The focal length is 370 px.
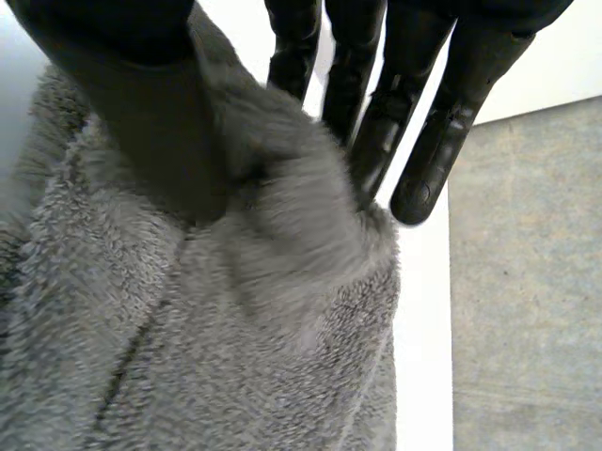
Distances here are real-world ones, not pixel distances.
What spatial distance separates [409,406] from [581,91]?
2.327 feet

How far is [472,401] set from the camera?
24.39 inches

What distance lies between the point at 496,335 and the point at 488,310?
4.6 cm

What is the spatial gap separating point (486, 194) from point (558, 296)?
243 millimetres

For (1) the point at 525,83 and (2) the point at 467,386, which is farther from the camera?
(1) the point at 525,83

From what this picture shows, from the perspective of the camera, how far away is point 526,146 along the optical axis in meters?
0.774

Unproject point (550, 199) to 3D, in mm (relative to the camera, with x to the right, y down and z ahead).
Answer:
(482, -43, 699)

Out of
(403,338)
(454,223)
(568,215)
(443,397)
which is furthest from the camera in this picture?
(454,223)

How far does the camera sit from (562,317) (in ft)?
1.985

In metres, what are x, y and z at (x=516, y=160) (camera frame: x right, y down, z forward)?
(0.459, -0.131, 0.771)

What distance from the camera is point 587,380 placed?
55.4cm

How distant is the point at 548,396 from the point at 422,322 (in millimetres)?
254

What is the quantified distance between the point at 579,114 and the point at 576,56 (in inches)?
4.89

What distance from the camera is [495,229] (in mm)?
729

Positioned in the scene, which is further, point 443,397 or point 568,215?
point 568,215

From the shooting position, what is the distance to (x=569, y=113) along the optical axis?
2.485 ft

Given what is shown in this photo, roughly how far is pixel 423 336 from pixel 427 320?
0.106ft

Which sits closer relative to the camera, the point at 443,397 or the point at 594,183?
the point at 443,397

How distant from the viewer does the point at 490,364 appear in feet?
2.067

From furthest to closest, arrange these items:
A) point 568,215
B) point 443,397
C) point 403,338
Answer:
1. point 568,215
2. point 443,397
3. point 403,338

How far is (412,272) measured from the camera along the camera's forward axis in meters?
0.501

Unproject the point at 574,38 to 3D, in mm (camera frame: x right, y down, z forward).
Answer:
(491, -328, 652)

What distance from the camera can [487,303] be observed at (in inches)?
26.59
